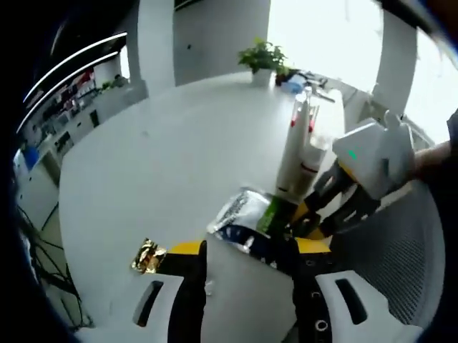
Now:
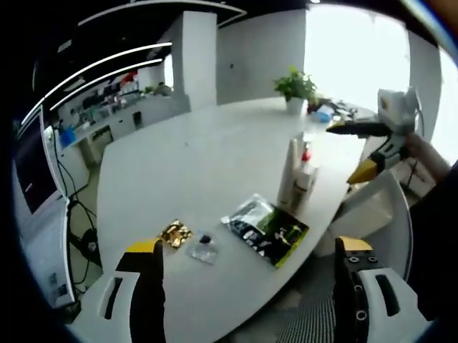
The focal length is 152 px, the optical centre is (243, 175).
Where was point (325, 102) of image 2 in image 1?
[295, 72]
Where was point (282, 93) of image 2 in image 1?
[247, 66]
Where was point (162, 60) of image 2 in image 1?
[117, 53]
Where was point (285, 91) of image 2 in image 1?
[251, 63]
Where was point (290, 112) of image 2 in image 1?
[259, 85]
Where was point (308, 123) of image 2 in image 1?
[279, 95]
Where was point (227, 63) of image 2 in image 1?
[185, 45]
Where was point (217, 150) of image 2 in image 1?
[183, 134]
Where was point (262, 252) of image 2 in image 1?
[273, 263]
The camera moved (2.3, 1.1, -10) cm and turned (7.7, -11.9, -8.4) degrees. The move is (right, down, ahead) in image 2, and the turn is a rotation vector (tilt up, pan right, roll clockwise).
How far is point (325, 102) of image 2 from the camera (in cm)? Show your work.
Match in image 1: (295, 72)
Lens distortion: too large to triangulate
Estimated depth ~ 101.9 cm
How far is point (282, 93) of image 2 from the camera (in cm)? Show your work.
Match in image 1: (247, 66)
Lens distortion: too large to triangulate
Estimated depth ~ 100.2 cm
